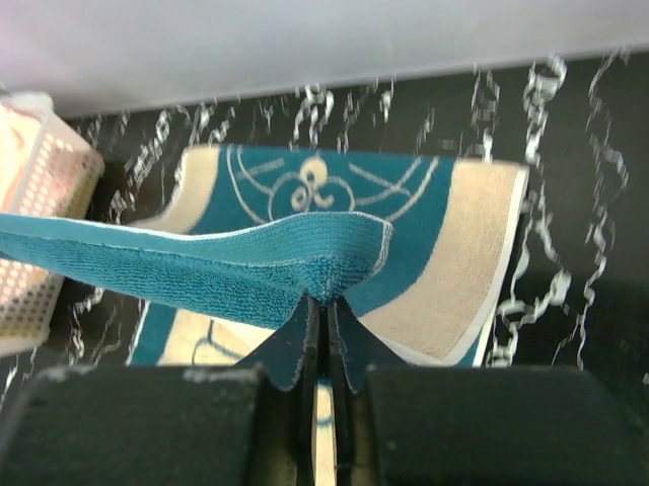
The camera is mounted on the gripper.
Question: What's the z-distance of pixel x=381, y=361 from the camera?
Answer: roughly 3.2 in

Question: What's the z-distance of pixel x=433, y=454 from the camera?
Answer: roughly 1.2 in

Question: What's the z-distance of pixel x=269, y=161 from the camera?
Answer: roughly 16.6 in

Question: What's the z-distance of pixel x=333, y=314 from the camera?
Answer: roughly 4.6 in

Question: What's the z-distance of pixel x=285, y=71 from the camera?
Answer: roughly 16.2 in

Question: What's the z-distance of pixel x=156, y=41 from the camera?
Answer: roughly 15.8 in

